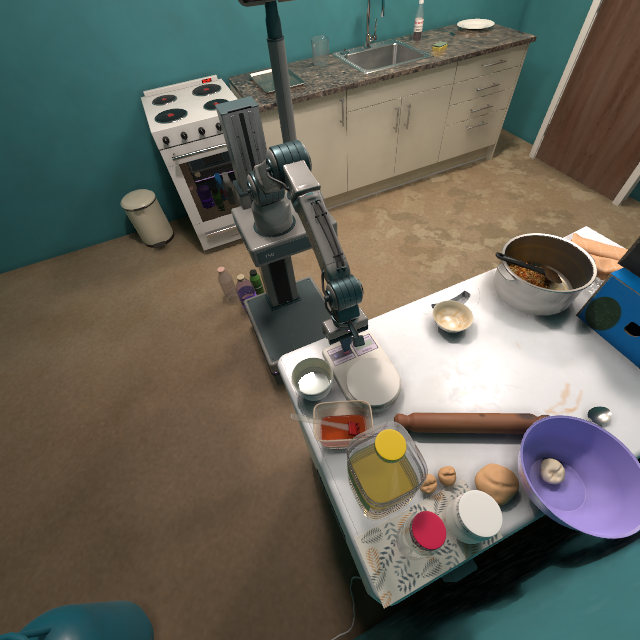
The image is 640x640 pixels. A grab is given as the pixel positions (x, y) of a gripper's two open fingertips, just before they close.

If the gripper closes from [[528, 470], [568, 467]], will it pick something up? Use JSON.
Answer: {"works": true}

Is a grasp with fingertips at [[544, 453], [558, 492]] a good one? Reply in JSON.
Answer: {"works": false, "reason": "blocked"}

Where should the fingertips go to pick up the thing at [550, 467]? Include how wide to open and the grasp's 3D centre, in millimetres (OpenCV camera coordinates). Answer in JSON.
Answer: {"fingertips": [[533, 473], [567, 472]], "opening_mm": 73, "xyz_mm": [515, 342, 762]}

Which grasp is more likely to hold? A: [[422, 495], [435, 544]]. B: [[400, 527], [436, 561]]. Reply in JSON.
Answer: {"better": "B", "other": "finger_hits_object"}

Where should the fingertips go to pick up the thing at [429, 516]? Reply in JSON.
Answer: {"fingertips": [[411, 509], [440, 555]]}

